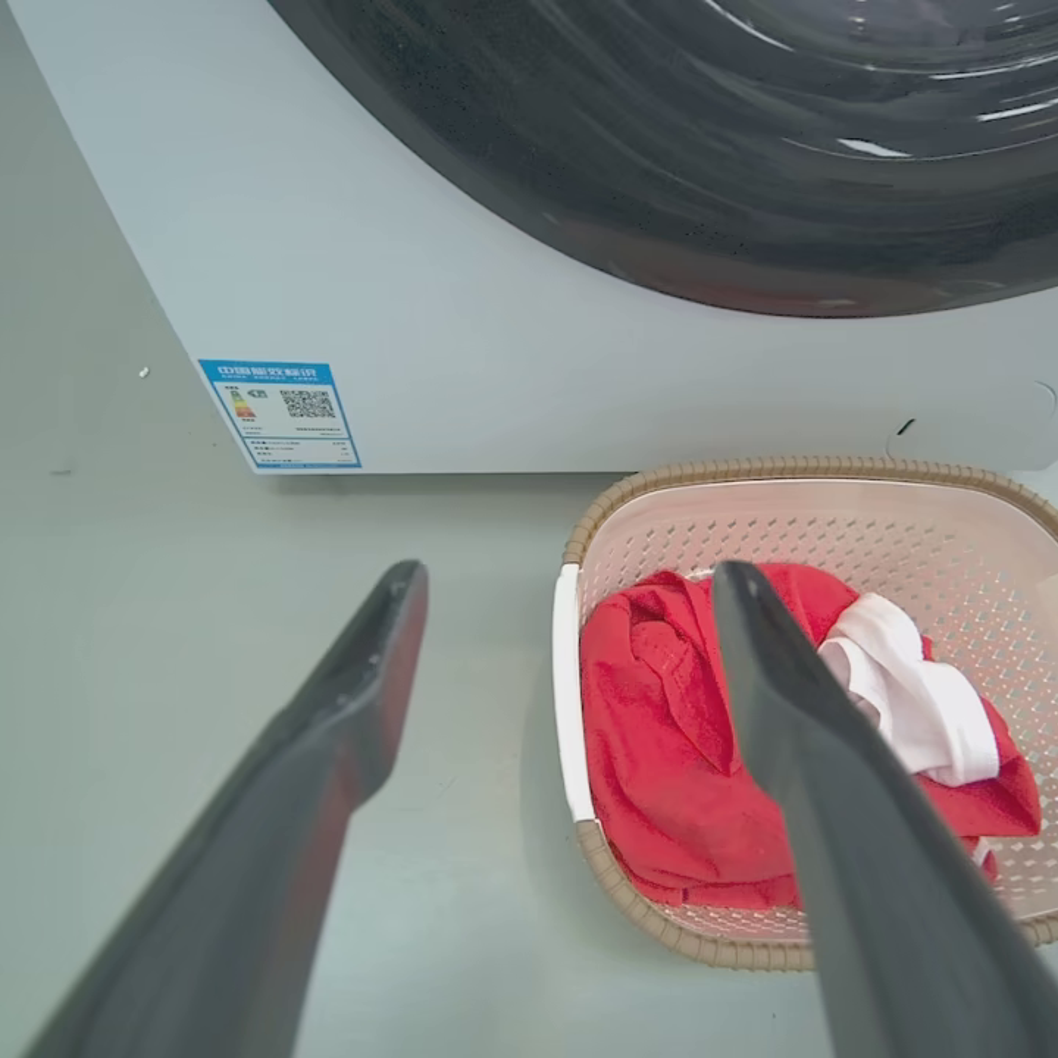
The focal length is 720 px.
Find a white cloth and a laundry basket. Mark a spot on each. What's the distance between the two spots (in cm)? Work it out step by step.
White cloth: at (920, 700), depth: about 37.4 cm
Laundry basket: at (933, 534), depth: about 41.8 cm
Difference across the image: about 9.4 cm
Depth difference = 41.8 - 37.4 = 4.4 cm
Straight-line distance = sqrt(difference across the image^2 + depth difference^2) = sqrt(9.4^2 + 4.4^2) = 10.4 cm
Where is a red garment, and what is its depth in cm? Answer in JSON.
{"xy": [691, 820], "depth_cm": 36.4}
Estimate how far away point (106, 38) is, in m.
0.241
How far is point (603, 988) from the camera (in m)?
0.390
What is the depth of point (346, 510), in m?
0.513
